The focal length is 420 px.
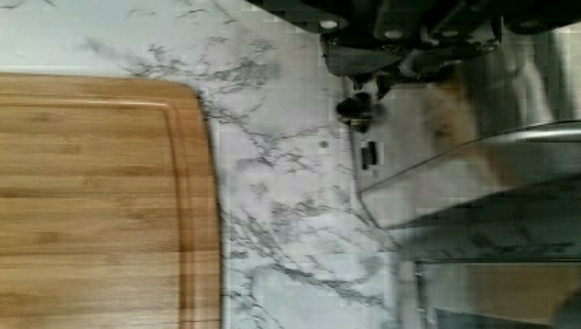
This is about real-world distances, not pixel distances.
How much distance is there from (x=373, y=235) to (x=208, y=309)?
0.135 m

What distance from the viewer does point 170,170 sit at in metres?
0.296

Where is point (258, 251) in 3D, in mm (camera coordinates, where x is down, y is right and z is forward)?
(68, -28, 313)

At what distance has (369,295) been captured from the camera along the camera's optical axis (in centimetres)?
31.9

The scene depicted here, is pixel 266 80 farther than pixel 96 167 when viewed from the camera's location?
Yes

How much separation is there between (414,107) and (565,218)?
0.748ft

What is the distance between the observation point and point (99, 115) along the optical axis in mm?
296

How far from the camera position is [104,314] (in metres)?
0.266

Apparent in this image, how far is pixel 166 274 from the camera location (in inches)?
10.98

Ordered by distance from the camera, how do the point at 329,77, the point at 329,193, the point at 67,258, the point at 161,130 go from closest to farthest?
the point at 67,258 → the point at 161,130 → the point at 329,193 → the point at 329,77

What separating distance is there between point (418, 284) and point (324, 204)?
94 millimetres

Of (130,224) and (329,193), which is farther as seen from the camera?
(329,193)

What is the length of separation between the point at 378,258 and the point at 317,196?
0.067m

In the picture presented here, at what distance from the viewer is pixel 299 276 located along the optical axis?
0.313m

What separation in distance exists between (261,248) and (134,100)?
0.462 feet

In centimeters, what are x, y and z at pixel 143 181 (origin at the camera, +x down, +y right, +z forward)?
(1.5, -10.5, 29.1)

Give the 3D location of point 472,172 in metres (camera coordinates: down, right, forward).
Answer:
(0.005, 0.081, 0.196)

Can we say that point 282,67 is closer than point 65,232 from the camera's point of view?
No

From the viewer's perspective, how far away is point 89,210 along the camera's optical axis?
0.918 ft

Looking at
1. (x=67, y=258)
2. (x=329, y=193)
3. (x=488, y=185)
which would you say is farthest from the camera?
(x=329, y=193)

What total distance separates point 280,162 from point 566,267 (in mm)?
207

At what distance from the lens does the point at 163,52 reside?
13.24 inches

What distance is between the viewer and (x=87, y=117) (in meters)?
0.294
